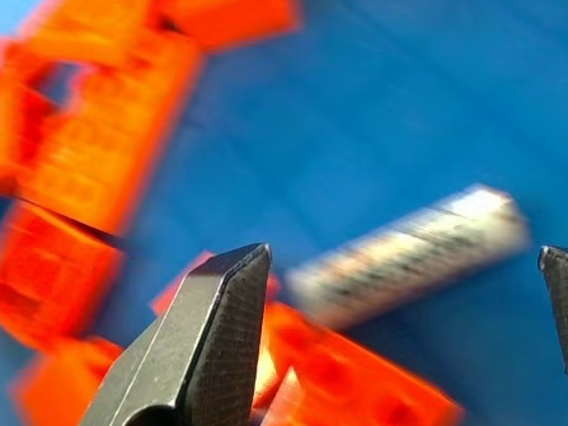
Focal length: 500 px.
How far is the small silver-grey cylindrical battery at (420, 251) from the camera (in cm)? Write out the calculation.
Actual size ≈ 5.8 cm
Edge pixels: (299, 306), (517, 209)
Size in pixels = √((517 - 299)² + (306 - 209)²) = 239 px
Distance from the camera = focal length · actual size / size in pixels = 500 · 5.8 / 239 = 12.1 cm
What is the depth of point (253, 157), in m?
0.158
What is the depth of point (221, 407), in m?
0.070
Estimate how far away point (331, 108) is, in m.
0.154
